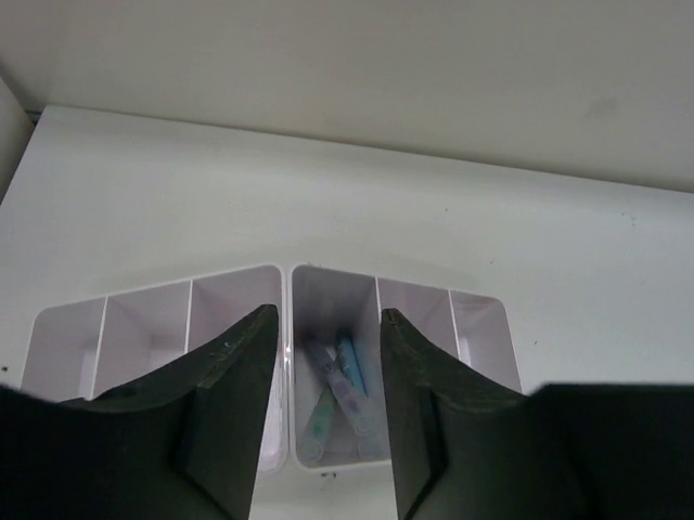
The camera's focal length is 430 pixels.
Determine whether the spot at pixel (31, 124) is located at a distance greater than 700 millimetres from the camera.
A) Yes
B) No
B) No
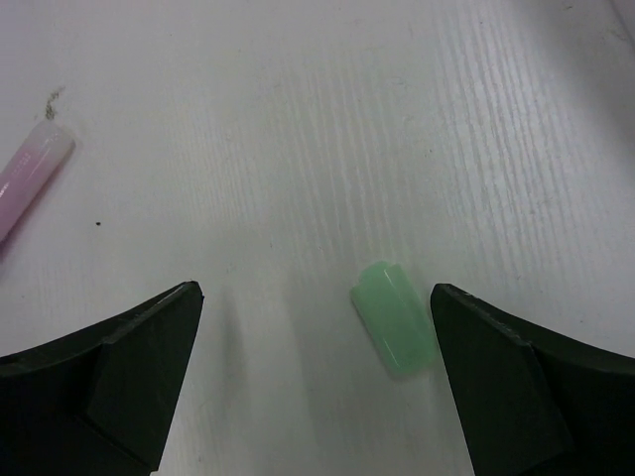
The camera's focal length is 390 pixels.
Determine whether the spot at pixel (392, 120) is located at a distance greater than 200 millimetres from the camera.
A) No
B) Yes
A) No
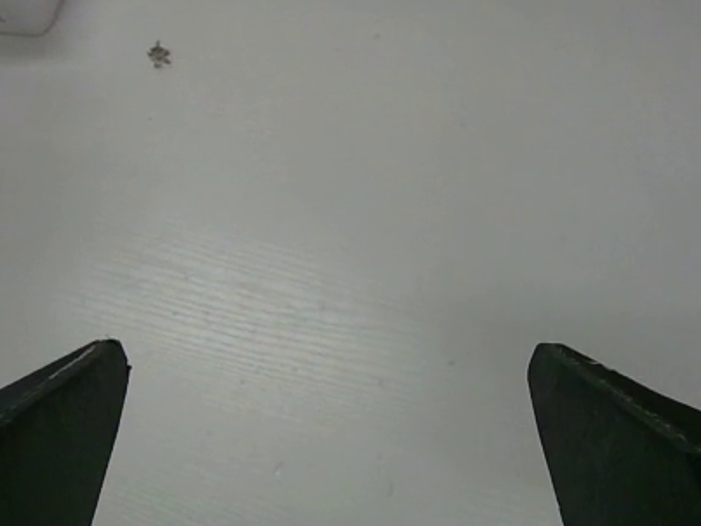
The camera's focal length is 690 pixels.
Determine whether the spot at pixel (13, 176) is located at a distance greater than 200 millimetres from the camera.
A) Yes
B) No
A) Yes
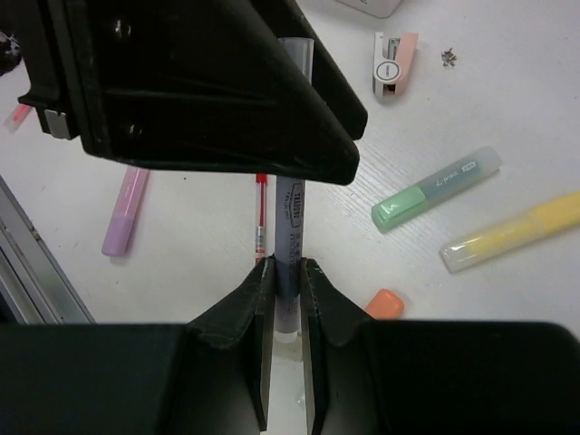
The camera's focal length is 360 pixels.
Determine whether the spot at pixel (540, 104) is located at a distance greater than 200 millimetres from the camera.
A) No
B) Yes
B) Yes
